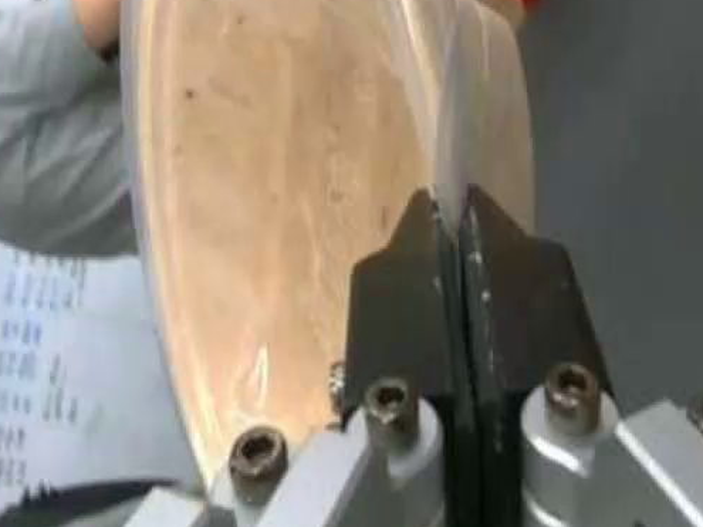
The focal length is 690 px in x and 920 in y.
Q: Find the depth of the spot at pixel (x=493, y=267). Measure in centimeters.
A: Around 11.8 centimeters.
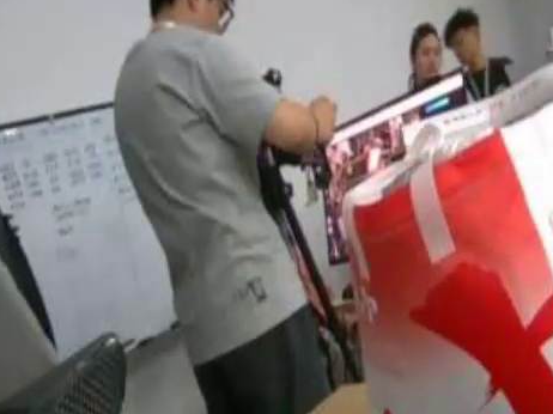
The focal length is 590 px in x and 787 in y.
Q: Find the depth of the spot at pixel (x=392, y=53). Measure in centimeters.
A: Around 471.7 centimeters.
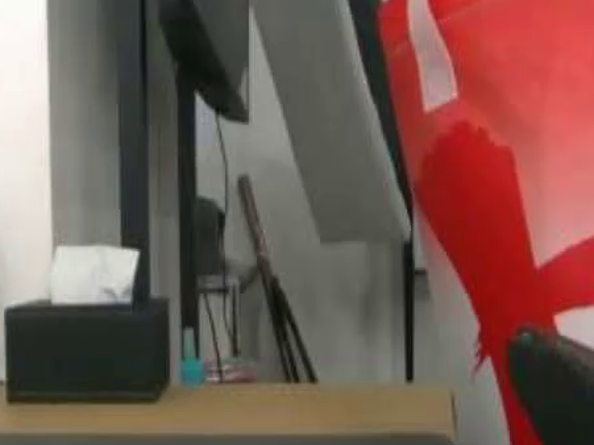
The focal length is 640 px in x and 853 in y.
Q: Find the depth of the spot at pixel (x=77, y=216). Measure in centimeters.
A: Around 102.8 centimeters.
